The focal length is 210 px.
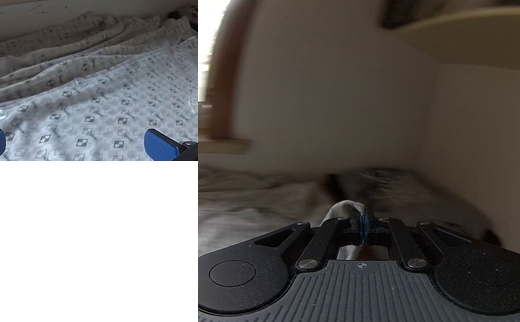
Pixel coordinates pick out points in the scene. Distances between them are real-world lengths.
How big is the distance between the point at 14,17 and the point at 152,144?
29.9 centimetres

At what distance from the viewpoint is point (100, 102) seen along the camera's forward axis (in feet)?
0.808

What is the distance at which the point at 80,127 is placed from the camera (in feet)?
0.682

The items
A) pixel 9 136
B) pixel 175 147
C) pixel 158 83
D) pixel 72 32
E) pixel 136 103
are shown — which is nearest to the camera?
pixel 175 147

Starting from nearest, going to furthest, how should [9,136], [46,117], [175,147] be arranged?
[175,147] → [9,136] → [46,117]

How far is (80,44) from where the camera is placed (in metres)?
0.328

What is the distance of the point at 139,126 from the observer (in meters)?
0.225

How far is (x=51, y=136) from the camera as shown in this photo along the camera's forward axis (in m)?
0.192

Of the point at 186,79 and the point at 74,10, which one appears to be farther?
the point at 74,10

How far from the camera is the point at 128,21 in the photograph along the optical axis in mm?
485

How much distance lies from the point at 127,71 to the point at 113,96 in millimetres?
61

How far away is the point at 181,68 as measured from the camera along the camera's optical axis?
14.21 inches

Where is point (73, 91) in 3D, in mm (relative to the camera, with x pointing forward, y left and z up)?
(249, 30, -13)

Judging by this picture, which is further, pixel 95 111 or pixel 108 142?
pixel 95 111

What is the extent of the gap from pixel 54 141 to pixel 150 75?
0.190m

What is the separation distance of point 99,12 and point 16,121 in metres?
0.328

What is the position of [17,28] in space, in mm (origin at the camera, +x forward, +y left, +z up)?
(338, 138, 89)

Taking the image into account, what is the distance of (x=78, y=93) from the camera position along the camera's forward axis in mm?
249

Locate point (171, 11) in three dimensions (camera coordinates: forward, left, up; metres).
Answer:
(0.687, -0.259, 0.238)

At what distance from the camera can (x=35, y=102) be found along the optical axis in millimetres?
219

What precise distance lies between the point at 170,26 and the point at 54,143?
0.466m

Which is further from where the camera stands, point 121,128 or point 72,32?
point 72,32

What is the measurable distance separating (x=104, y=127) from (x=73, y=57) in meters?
0.118
